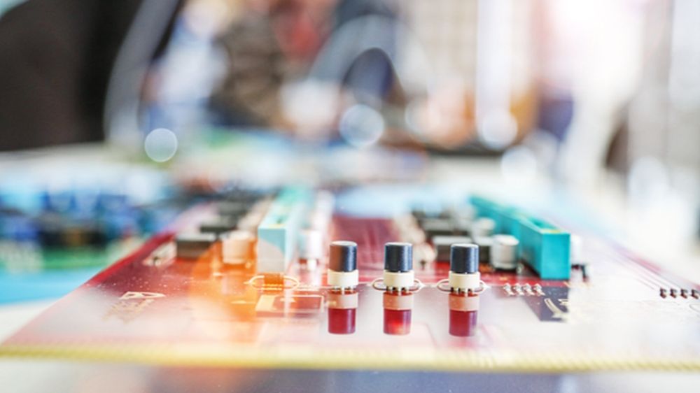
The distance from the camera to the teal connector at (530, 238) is 377 mm.
